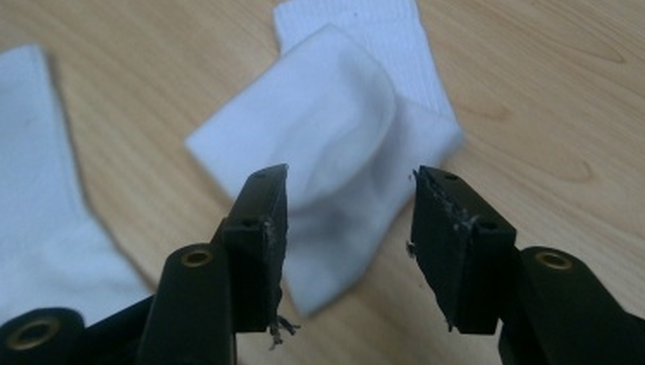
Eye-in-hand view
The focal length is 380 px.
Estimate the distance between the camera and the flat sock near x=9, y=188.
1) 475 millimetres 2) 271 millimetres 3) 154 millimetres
3

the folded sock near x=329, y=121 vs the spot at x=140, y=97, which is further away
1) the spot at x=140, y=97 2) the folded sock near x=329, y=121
1

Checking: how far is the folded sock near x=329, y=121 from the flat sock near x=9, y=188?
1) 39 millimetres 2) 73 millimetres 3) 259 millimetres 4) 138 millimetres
4

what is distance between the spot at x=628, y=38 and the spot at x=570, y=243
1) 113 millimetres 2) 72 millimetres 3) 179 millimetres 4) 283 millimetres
1

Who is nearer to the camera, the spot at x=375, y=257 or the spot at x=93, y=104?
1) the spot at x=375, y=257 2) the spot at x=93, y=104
1

